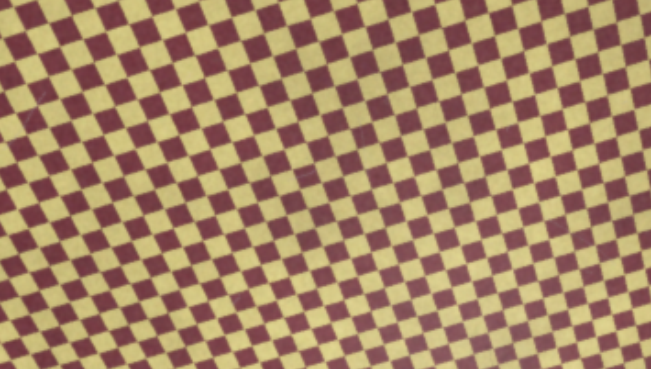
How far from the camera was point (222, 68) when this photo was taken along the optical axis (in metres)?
0.35

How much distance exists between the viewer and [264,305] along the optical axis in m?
0.39

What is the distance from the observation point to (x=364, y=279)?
0.38 m

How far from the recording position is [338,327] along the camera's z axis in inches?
15.36

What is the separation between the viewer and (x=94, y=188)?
0.37 metres

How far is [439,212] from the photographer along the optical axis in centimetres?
36.7
